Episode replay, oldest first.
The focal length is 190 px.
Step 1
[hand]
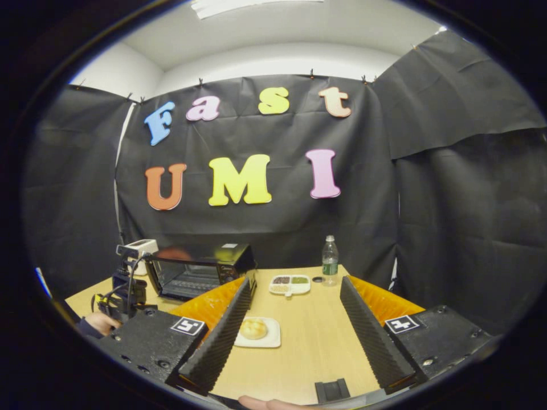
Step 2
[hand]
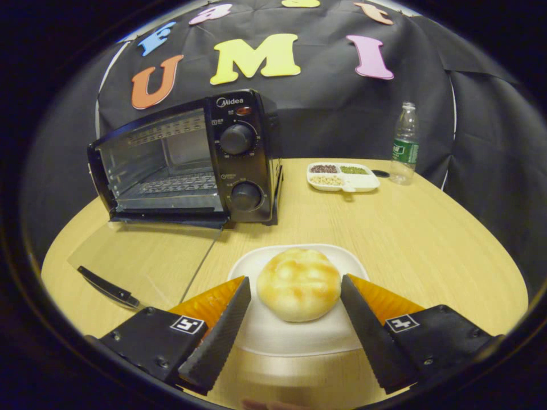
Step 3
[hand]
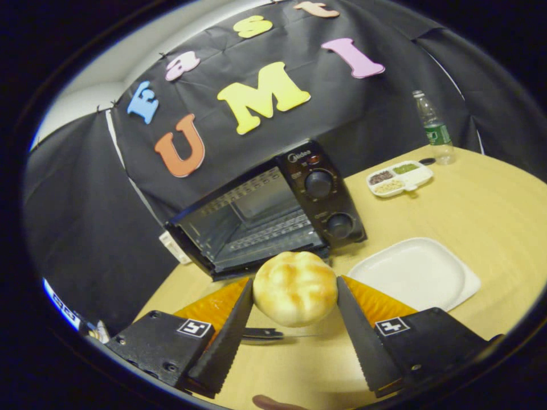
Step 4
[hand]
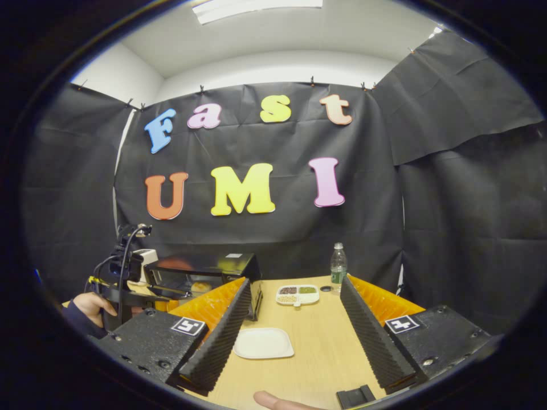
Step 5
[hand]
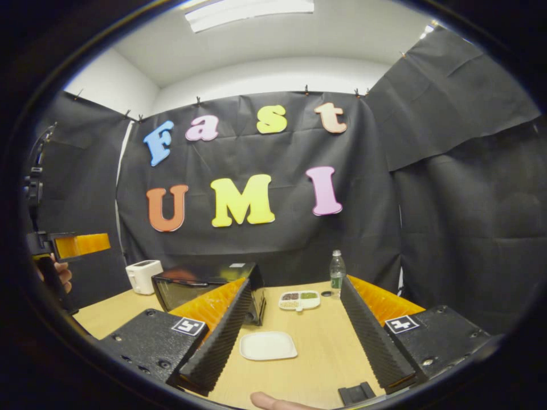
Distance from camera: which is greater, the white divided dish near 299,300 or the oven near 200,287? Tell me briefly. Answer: My answer is the white divided dish.
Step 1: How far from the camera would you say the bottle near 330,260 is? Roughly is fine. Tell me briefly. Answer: 62 centimetres or so.
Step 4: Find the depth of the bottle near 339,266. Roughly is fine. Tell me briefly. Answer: Roughly 58 centimetres.
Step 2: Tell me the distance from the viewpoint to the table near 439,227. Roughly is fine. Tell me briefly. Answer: Around 20 centimetres.
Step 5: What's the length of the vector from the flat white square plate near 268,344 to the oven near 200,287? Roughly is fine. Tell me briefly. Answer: Around 27 centimetres, point to point.
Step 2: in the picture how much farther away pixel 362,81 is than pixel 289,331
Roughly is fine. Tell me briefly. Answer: 36 centimetres, approximately.
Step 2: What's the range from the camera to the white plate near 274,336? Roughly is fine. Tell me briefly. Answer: Roughly 11 centimetres from the viewpoint.
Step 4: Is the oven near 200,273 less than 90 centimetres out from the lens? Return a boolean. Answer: True
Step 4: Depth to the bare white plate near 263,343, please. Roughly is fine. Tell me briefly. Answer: Roughly 34 centimetres from the viewpoint.
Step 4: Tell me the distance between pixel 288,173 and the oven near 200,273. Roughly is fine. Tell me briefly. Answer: My estimate is 73 centimetres.
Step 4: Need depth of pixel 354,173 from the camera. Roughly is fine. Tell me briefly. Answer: The camera is 94 centimetres from pixel 354,173.
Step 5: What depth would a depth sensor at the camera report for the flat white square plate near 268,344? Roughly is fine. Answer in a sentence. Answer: The camera is 36 centimetres from the flat white square plate near 268,344.
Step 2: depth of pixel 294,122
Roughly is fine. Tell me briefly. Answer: Approximately 61 centimetres.
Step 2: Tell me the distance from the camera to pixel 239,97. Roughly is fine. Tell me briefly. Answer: Somewhere near 16 centimetres.
